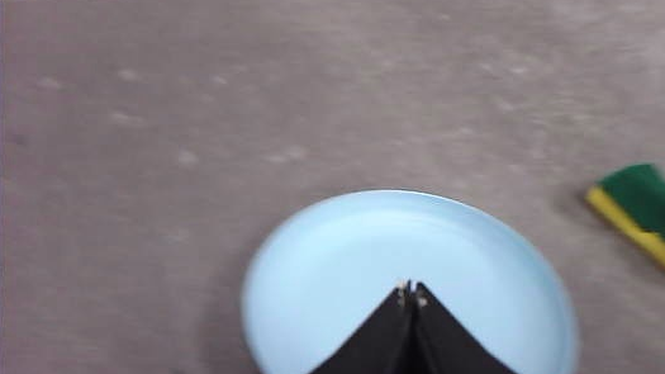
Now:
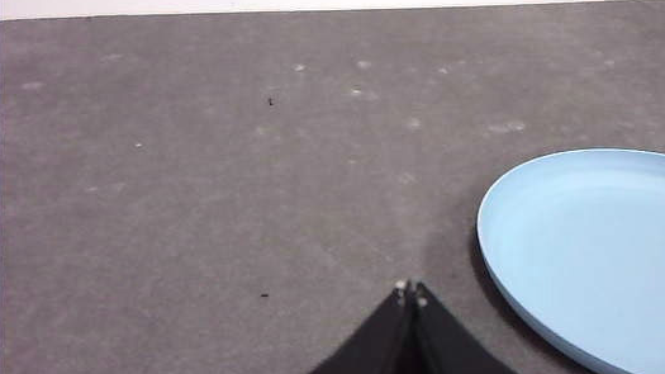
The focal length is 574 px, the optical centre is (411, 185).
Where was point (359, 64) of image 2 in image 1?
[122, 74]
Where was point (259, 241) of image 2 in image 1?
[14, 342]
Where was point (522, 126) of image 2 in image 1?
[300, 152]
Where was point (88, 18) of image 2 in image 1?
out of view
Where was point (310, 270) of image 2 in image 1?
[75, 371]
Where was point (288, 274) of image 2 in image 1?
out of view
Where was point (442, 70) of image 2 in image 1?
[218, 80]
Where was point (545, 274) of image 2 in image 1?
[313, 336]
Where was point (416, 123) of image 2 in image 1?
[189, 157]
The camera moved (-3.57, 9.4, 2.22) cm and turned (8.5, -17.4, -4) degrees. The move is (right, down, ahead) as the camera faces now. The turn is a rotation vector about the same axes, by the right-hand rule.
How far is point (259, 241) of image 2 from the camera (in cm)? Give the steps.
Match in image 1: (14, 342)
Lens distortion: small
Corrected for the turn = (14, 342) rotated by (-8.5, 17.4, 4) degrees = (210, 388)
Disparity in y = 388 - 241 = 147 px
Pixels from centre = 388 - 185 = 203 px
Depth = (focal length * move down - pixels from centre * move ahead) / disparity = (574 * 9.4 - 203 * 2.22) / 147 = (5395.6 - 450.66) / 147 = 4944.94 / 147 = 33.6 cm
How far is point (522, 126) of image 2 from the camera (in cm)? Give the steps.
Match in image 1: (300, 152)
Lens distortion: small
Corrected for the turn = (300, 152) rotated by (-8.5, 17.4, 4) degrees = (476, 236)
Disparity in y = 236 - 126 = 110 px
Pixels from centre = 236 - 185 = 51 px
Depth = (focal length * move down - pixels from centre * move ahead) / disparity = (574 * 9.4 - 51 * 2.22) / 110 = (5395.6 - 113.22) / 110 = 5282.38 / 110 = 48.0 cm
